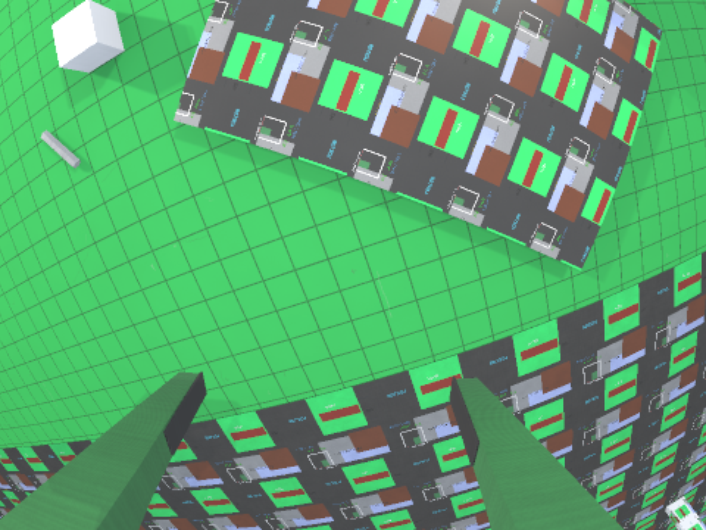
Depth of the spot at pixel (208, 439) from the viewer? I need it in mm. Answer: approx. 1220mm
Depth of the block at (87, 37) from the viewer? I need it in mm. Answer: approx. 146mm
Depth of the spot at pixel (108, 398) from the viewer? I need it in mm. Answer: approx. 244mm
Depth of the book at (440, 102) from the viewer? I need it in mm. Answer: approx. 175mm
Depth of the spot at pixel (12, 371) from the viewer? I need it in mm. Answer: approx. 241mm
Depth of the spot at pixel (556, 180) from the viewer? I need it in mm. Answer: approx. 185mm
